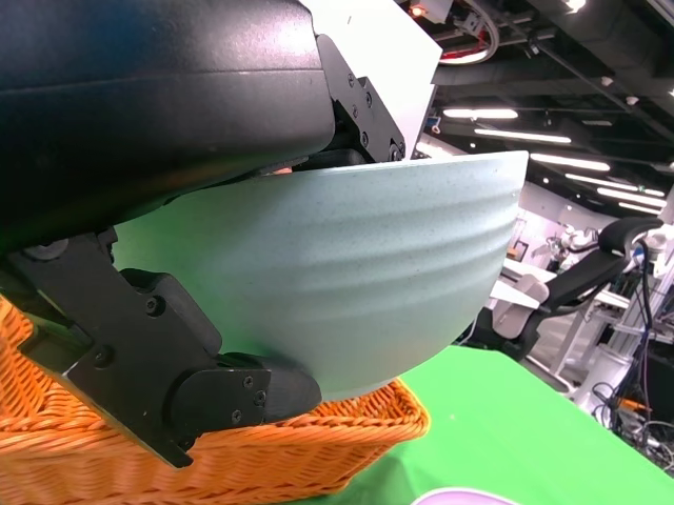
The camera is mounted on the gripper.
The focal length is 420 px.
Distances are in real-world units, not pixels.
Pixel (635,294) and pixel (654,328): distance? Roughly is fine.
Estimated: 9 inches.

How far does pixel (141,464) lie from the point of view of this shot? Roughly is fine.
That's 8 inches.

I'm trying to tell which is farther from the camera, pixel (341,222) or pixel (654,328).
Pixel (654,328).

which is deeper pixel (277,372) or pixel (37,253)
My answer is pixel (277,372).

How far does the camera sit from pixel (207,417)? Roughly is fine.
It's 3 inches away.

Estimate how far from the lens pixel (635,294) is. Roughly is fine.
I'd estimate 90 inches.

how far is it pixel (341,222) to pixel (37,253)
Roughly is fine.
Just about 2 inches.

